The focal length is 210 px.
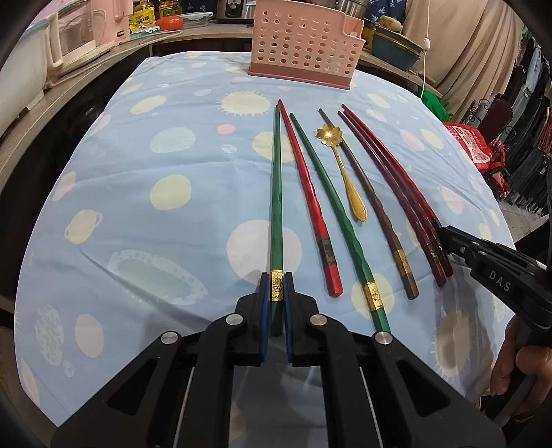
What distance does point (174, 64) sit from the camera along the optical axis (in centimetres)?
31.3

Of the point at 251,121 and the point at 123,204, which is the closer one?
the point at 123,204

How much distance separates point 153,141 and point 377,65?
2.567 feet

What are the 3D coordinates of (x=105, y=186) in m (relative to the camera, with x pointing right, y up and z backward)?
(-0.155, 0.034, -0.144)

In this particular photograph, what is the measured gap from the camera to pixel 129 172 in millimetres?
155

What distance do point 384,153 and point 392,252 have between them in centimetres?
12.6

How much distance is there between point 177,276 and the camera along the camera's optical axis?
0.388 feet

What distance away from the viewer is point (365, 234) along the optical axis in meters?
0.153

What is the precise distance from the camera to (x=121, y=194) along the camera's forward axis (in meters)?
0.142

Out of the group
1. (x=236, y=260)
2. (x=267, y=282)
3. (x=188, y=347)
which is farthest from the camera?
(x=236, y=260)

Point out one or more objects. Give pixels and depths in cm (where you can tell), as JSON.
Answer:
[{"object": "blue tablecloth", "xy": [155, 155], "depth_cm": 16.8}, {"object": "gold flower spoon", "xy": [340, 165], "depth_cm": 19.0}, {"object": "pink perforated utensil basket", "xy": [305, 38]}]

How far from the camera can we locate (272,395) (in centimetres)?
9.0

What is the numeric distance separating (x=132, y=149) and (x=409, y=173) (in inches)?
11.97

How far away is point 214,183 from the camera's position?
15.9cm

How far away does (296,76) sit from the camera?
0.296 meters

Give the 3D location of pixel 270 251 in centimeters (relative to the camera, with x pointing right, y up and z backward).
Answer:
(-0.4, -1.8, -13.7)

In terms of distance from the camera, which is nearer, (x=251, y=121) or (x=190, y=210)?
(x=190, y=210)
